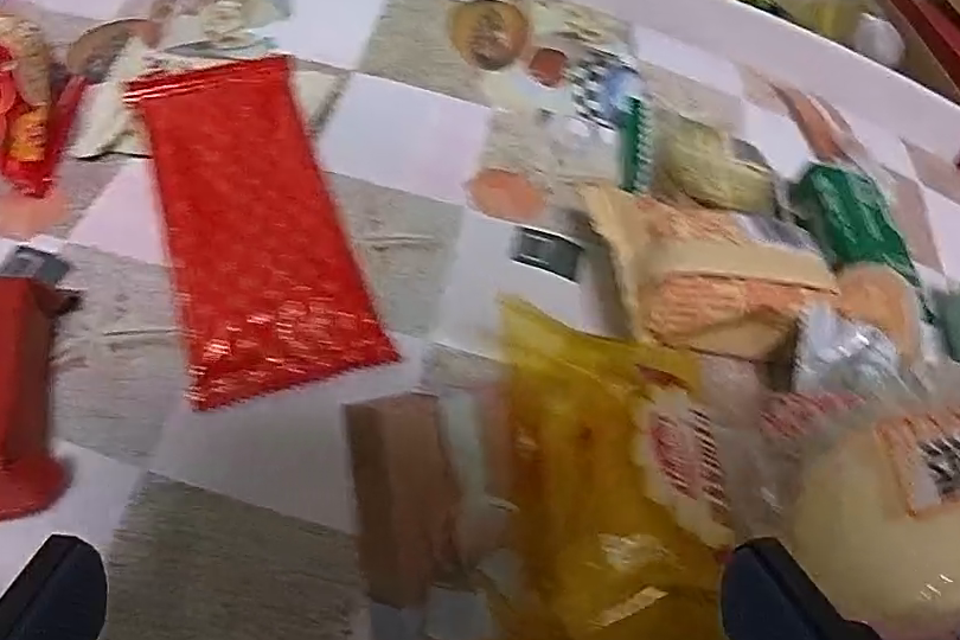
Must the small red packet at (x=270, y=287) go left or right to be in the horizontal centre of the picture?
Right.
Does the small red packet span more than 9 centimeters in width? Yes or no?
No.
